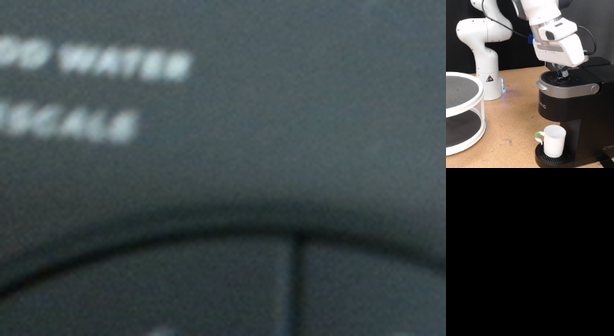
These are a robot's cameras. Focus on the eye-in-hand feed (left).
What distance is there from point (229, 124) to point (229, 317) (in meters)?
0.01

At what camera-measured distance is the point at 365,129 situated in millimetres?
61

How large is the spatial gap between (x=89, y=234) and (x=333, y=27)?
0.02 metres

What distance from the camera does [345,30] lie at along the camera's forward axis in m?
0.06

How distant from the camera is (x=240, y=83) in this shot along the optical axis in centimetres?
6.2

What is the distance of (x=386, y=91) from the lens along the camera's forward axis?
0.06 meters

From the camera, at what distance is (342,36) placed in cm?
6.3

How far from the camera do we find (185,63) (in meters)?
0.06

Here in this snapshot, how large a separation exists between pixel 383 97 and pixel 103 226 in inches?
0.83

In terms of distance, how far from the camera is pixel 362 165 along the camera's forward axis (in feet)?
0.20

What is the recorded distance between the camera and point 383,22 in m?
0.06

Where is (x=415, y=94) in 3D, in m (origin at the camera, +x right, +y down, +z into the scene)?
(0.014, -0.005, 0.062)

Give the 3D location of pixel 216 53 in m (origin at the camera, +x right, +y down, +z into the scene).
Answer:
(0.000, -0.008, 0.063)

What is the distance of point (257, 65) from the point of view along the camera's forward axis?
0.06m

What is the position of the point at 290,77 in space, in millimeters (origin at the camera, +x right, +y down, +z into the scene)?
(5, -6, 62)
